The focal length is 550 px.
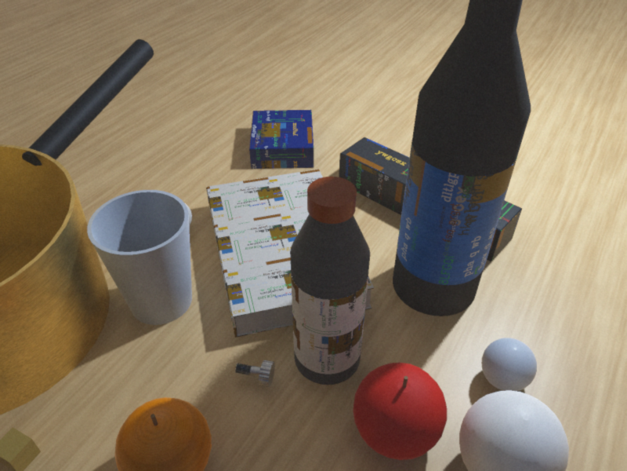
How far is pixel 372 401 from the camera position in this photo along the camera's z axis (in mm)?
359

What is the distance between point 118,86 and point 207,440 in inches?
13.49

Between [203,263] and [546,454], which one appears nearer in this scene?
[546,454]

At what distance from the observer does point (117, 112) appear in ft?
2.399

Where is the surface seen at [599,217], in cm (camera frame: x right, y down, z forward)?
(29.9, -1.9, 57.4)

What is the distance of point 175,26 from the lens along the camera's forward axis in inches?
37.14

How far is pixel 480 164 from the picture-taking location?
37.0 centimetres

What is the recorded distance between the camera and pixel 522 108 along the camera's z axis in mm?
357

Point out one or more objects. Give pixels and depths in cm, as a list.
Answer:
- bolt [258,371]: 42.1 cm
- box [281,139]: 63.2 cm
- block [17,450]: 37.0 cm
- ball [509,364]: 39.9 cm

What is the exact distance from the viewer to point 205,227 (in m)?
0.563

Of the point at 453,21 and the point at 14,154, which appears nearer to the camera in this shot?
the point at 14,154

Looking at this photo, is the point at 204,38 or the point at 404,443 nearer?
the point at 404,443

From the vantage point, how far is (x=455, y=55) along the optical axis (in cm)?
34.9

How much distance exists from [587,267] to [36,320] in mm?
474

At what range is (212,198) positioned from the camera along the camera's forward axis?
553 mm

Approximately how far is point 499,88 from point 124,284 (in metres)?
0.307

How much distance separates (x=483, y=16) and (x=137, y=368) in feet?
1.166

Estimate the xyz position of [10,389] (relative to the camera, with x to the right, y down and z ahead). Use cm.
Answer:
(-22.0, 11.2, 39.9)
